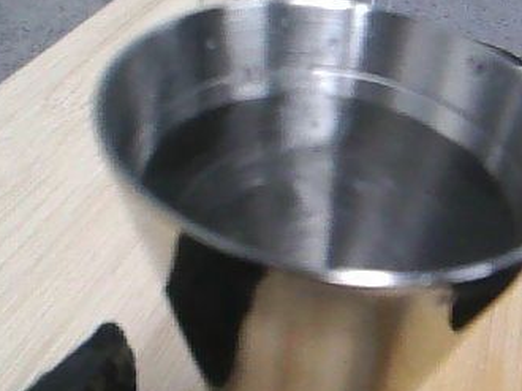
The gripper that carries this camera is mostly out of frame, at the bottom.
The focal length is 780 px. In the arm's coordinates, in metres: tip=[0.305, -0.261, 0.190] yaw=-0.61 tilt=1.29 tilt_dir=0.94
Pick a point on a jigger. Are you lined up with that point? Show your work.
Jigger: pixel (344, 171)
Where the gripper would land if lowered vertically: (344, 385)
Error right in the image ≈ -0.004 m
Error up in the image ≈ 0.000 m
Image right, in the arm's axes = (cos(yaw), sin(yaw)) = (cos(-0.61), sin(-0.61)) = (0.820, -0.573)
Image up, in the arm's axes = (-sin(yaw), cos(yaw)) = (0.573, 0.820)
Move = error right × image right + error up × image up = -0.004 × (0.820, -0.573) + 0.000 × (0.573, 0.820) = (-0.003, 0.002) m
Target = tip + move = (0.305, -0.261) + (-0.003, 0.002) = (0.302, -0.259) m
Distance to move = √((-0.003)² + 0.002²) = 0.004 m
Lined up (within 0.02 m)? 0.004 < 0.02, so yes
